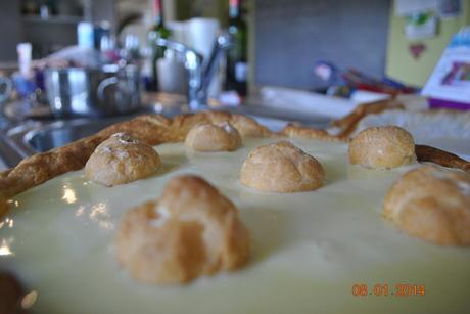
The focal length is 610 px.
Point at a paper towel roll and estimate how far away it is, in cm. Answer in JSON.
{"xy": [204, 44], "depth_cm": 161.9}
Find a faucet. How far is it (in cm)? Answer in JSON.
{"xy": [199, 66], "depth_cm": 138.3}
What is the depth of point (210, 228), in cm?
52.7
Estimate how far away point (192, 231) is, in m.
0.53
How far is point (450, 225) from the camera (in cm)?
55.0
